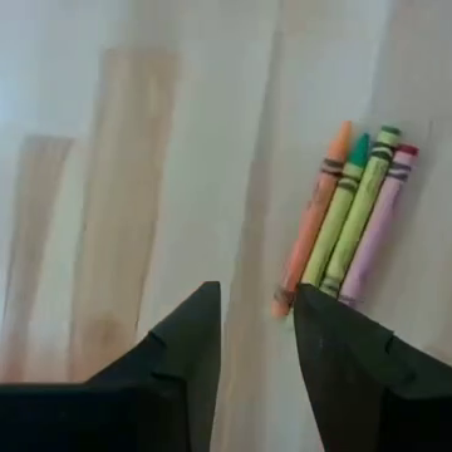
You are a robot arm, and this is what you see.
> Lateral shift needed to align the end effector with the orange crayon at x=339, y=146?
4.0 centimeters right
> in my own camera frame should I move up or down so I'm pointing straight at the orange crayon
up
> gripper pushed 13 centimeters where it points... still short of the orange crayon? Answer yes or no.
no
